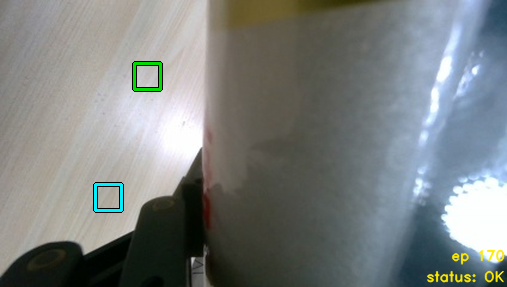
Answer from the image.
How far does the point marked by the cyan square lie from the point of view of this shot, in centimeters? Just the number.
22.7
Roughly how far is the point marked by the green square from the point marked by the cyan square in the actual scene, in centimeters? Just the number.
11.1
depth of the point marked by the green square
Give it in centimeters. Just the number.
22.0
